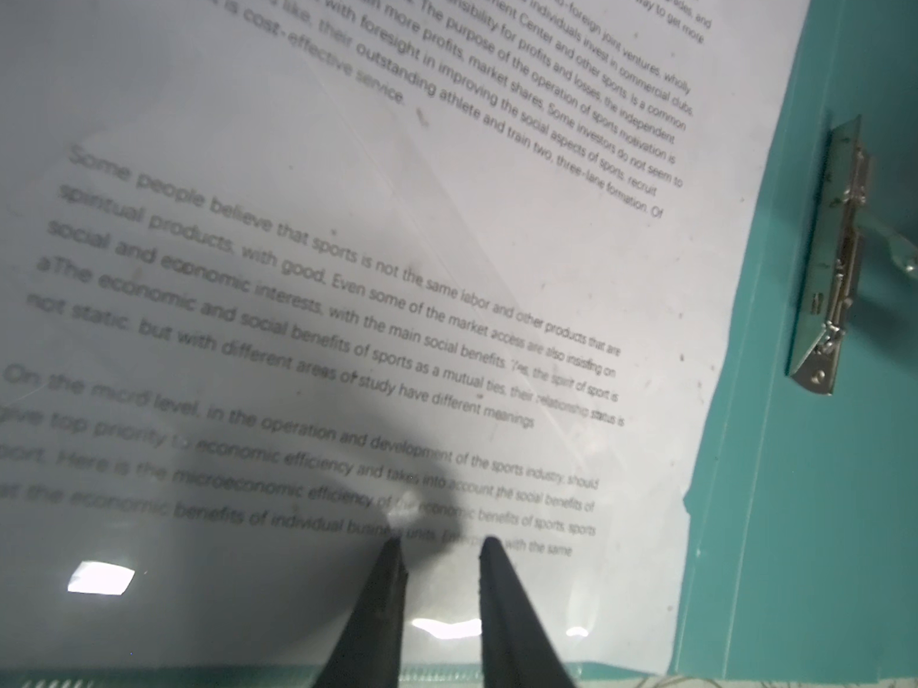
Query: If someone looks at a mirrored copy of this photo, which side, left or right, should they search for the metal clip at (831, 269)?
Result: left
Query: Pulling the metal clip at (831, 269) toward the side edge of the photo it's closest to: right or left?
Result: right
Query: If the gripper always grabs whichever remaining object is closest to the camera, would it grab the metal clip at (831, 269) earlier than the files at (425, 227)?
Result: no
